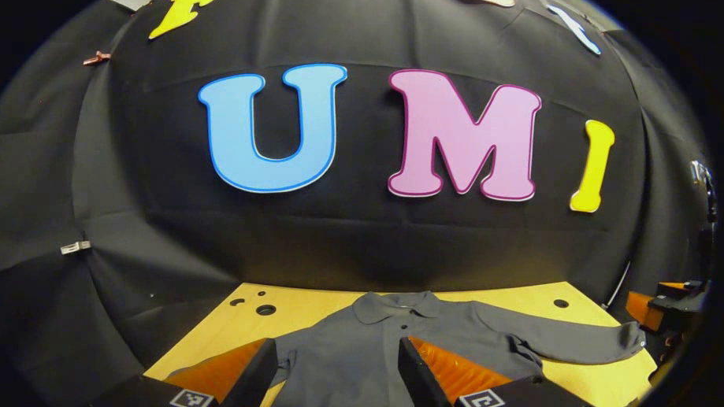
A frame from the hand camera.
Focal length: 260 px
The depth of the limp grey polo shirt at (347, 382) is 31.4 centimetres.
The depth of the spot at (321, 360) is 37.3 centimetres.
The depth of the spot at (317, 364) is 35.9 centimetres.
The depth of the spot at (526, 183) is 48.9 centimetres.
